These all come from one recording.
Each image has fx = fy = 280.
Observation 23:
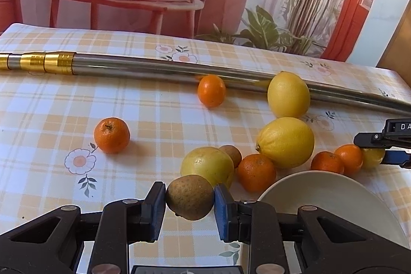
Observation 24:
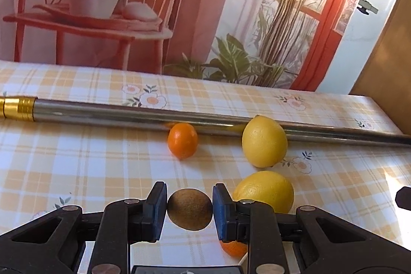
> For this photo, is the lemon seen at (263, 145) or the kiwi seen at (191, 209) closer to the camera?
the kiwi
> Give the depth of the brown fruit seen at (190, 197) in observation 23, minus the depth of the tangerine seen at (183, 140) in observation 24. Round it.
-17 cm
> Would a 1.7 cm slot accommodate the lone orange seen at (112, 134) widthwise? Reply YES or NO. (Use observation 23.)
NO
